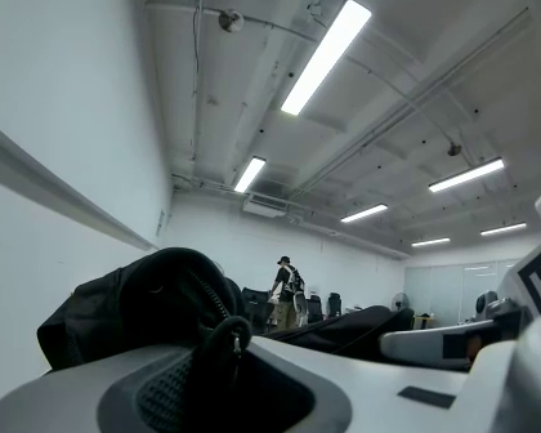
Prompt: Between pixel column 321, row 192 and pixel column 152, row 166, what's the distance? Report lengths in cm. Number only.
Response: 377.2

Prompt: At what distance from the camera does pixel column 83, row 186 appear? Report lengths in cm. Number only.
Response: 87.3

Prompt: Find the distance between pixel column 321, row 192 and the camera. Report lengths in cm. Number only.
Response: 483.5

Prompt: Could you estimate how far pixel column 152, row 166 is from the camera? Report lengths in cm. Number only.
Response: 226.1

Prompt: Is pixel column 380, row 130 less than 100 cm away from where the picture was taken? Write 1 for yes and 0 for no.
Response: 0

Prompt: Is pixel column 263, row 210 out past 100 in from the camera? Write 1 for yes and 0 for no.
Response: 1

